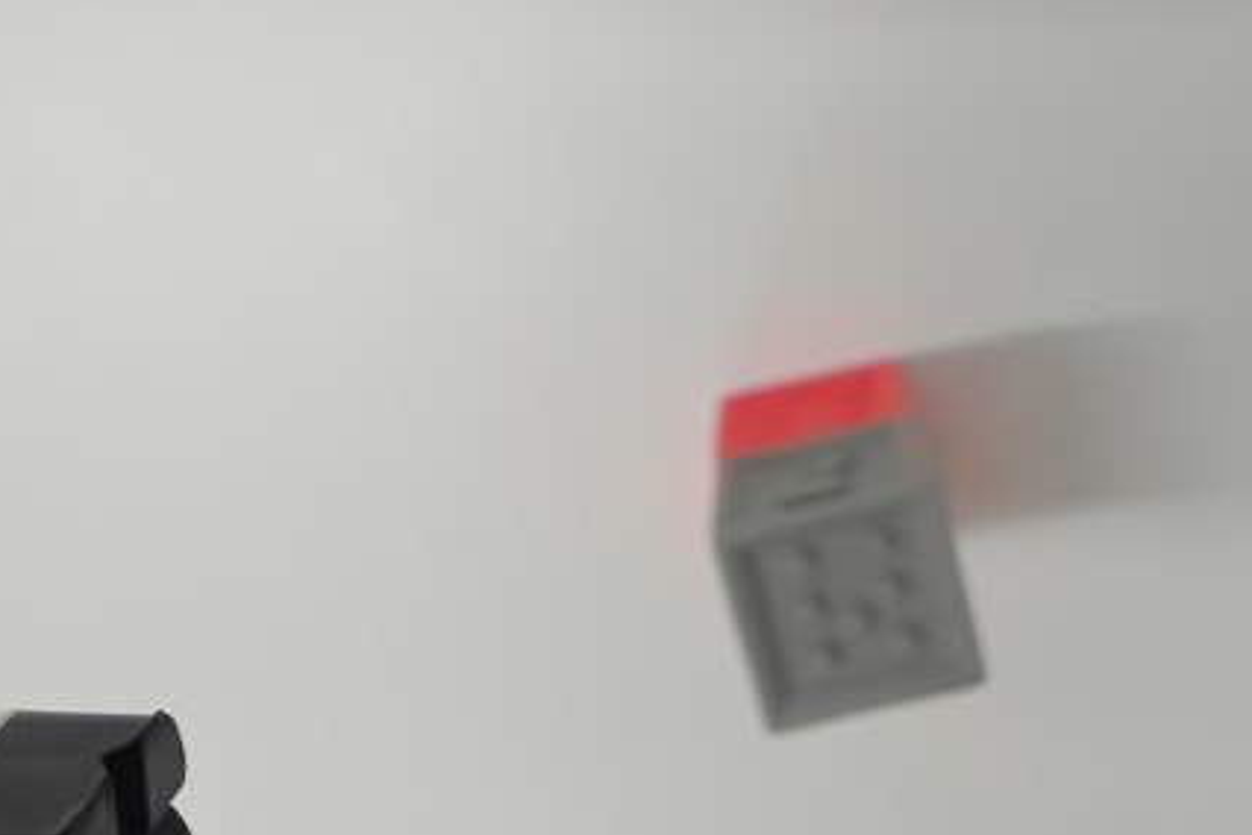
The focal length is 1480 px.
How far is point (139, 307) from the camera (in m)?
0.43
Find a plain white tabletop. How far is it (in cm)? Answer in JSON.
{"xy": [318, 104], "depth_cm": 42.0}
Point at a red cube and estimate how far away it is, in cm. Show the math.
Location: (809, 407)
Endpoints: (719, 430), (907, 383)
Size in pixels = √((907 - 719)² + (430 - 383)²) = 194 px
Actual size ≈ 5.5 cm
Distance from the camera = focal length · actual size / size in pixels = 1480 · 5.5 / 194 = 42.0 cm
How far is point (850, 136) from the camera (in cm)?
42.6
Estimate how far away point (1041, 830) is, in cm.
48.5
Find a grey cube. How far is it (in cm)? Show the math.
Location: (856, 589)
Endpoints: (812, 440), (875, 706)
Size in pixels = √((875 - 812)² + (706 - 440)²) = 273 px
Actual size ≈ 7.0 cm
Distance from the camera = focal length · actual size / size in pixels = 1480 · 7.0 / 273 = 37.9 cm
